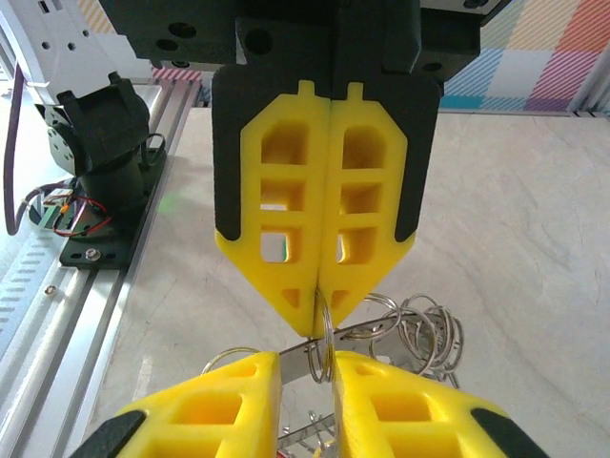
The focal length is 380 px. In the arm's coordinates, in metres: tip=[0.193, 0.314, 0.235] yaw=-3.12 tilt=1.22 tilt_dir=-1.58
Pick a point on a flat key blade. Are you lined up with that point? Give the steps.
Flat key blade: pixel (297, 361)
Spot straight below the gripper: below the image
Offset right in the image: about -0.001 m
Offset up in the image: about 0.007 m
Image right, in the arm's axes = (cos(yaw), sin(yaw)) = (cos(-3.12), sin(-3.12)) = (-1.000, -0.022)
Image up, in the arm's axes = (-sin(yaw), cos(yaw)) = (0.022, -1.000)
Move = offset right * image right + offset up * image up = -0.001 * (-1.000, -0.022) + 0.007 * (0.022, -1.000) = (0.001, -0.007) m
New position = tip + move = (0.193, 0.314) + (0.001, -0.007) = (0.194, 0.307) m
Length of the move = sqrt(0.001^2 + (-0.007)^2) = 0.007 m
Lined up (within 0.02 m)? 0.007 < 0.02, so yes
